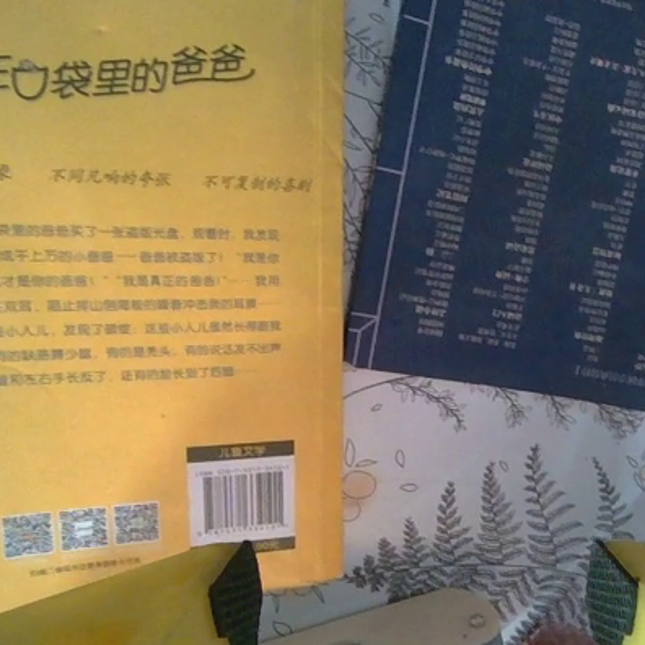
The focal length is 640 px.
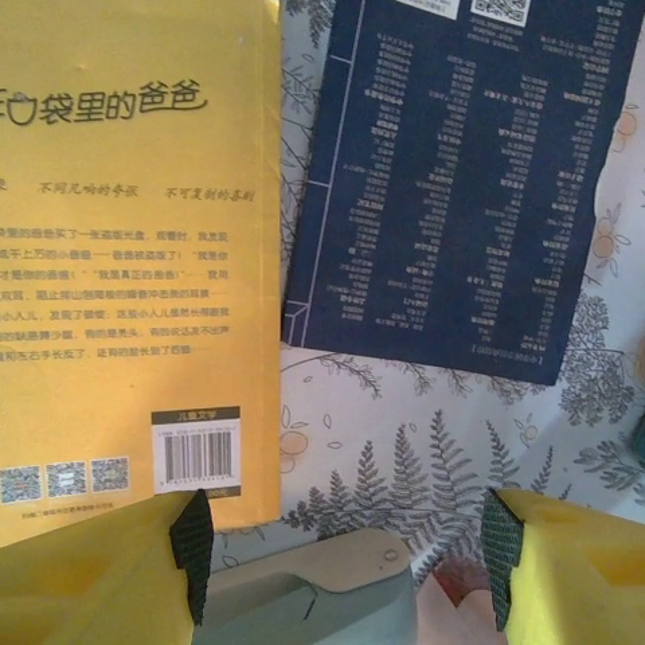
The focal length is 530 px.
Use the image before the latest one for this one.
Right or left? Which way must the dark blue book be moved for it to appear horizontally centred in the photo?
Left.
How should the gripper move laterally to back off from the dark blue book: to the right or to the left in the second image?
Left.
